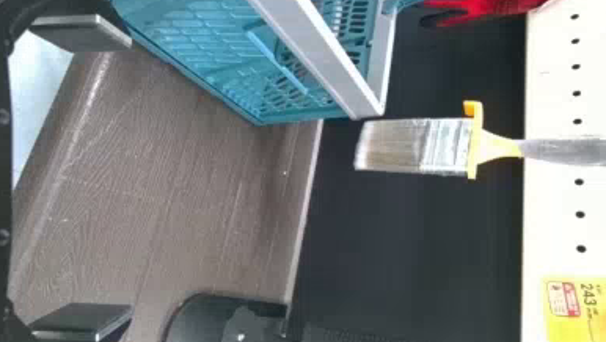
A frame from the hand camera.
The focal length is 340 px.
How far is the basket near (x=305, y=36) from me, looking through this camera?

~0.232 meters

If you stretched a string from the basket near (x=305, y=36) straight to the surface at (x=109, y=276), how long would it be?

~0.232 meters

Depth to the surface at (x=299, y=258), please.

~0.478 meters

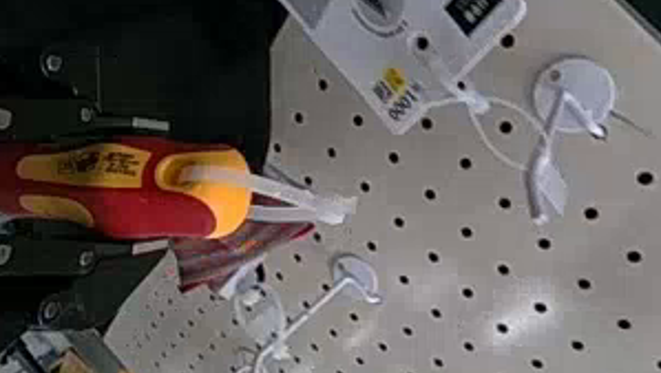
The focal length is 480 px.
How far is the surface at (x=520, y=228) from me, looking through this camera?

~0.247 meters

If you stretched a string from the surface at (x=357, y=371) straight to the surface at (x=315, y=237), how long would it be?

~0.115 meters

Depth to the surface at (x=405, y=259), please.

~0.295 meters

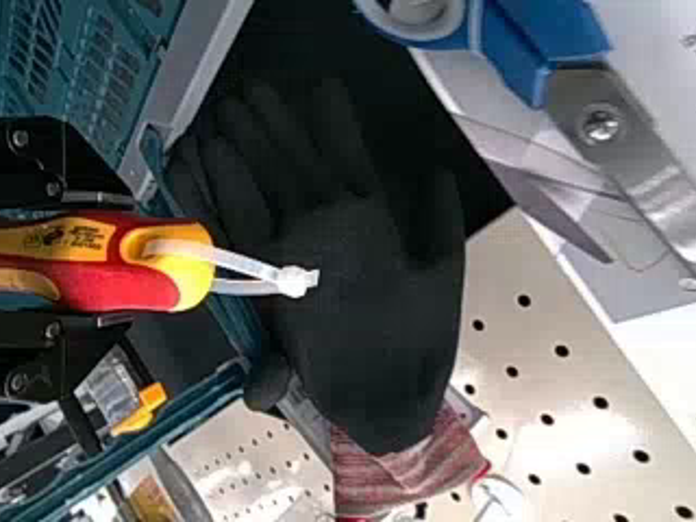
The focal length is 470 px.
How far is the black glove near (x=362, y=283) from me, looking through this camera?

~0.227 meters

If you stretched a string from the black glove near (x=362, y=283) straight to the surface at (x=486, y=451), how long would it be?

~0.133 meters

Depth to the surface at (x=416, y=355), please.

~0.230 meters

